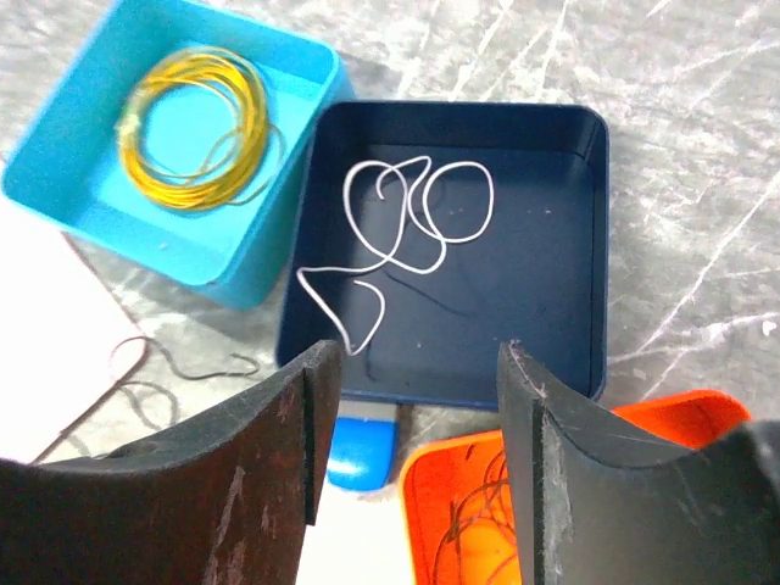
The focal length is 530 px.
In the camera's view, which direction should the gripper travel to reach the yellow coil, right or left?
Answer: left
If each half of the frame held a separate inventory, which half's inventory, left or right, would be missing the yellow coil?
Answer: right
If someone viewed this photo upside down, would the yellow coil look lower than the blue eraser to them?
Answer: yes
